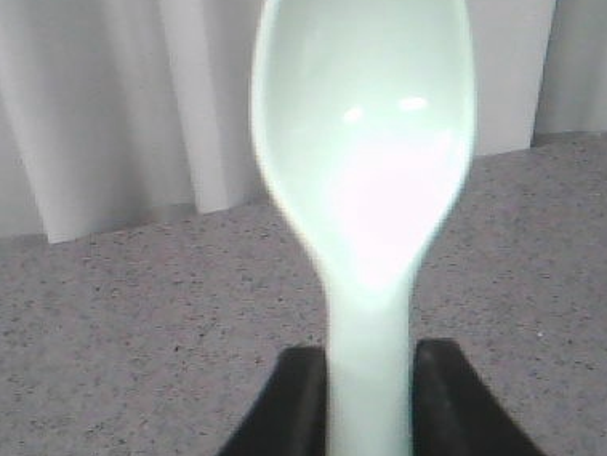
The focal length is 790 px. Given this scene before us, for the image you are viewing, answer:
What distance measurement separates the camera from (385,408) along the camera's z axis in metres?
0.11

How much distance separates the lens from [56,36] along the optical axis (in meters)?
0.59

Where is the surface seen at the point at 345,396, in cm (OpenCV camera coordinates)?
(0.6, 2.4, 11.2)

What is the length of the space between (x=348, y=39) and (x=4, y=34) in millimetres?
472

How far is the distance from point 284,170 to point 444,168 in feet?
0.09

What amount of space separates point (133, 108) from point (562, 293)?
14.79 inches

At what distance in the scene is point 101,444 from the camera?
0.53 meters

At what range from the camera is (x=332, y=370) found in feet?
0.40

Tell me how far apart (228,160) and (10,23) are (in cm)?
20.0

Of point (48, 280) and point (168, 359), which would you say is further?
point (48, 280)

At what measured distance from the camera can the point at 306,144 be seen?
0.465 ft

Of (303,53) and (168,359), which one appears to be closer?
(303,53)

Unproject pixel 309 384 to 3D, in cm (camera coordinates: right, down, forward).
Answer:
(0.1, 2.0, 10.2)

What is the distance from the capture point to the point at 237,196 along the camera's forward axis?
70.0cm

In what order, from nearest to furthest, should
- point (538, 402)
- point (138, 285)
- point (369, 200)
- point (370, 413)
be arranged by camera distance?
point (370, 413), point (369, 200), point (538, 402), point (138, 285)

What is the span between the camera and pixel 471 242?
64.0 centimetres

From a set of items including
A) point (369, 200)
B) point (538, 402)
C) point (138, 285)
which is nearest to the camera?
point (369, 200)

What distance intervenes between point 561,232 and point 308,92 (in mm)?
543

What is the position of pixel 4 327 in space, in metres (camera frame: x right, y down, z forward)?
(-0.218, 0.072, 0.609)

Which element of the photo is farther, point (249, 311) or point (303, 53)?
point (249, 311)

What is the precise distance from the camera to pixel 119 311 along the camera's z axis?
0.61 m

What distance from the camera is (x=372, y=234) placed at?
140 millimetres
